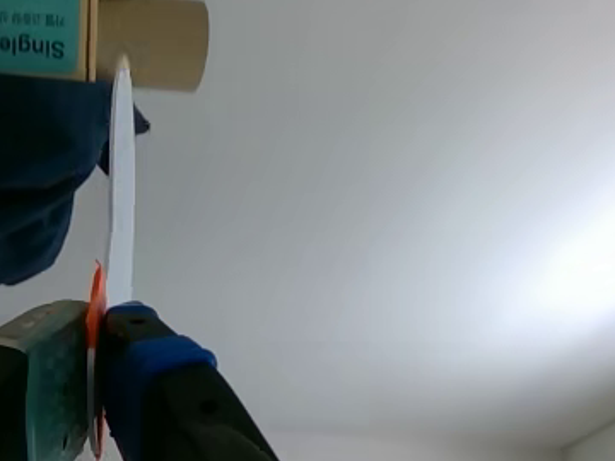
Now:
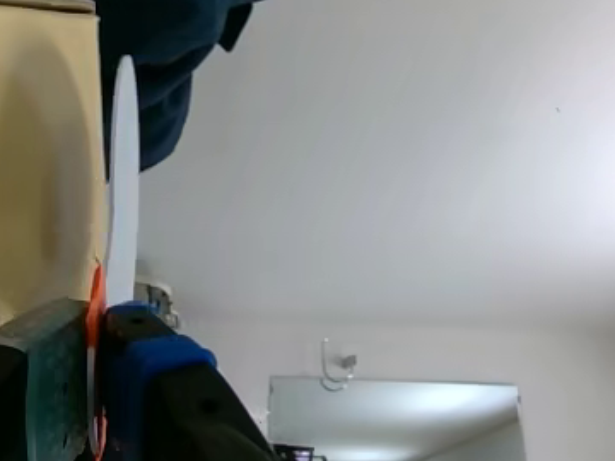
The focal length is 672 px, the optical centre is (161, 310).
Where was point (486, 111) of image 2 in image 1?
[357, 238]
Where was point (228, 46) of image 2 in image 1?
[107, 171]
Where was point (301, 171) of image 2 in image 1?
[191, 281]
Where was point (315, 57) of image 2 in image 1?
[204, 178]
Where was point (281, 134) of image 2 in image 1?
[172, 245]
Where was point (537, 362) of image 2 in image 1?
out of view
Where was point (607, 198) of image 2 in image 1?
[465, 321]
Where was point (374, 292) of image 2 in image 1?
[262, 399]
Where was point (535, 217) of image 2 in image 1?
[405, 335]
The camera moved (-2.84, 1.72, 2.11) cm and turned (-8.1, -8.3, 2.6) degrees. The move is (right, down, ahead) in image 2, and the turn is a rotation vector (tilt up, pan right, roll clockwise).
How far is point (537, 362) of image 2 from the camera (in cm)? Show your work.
Same point in image 1: out of view, so can't triangulate
Depth ≈ 230.6 cm
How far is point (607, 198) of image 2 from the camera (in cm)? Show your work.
Same point in image 1: (465, 321)
Lens distortion: too large to triangulate
Depth ≈ 154.1 cm
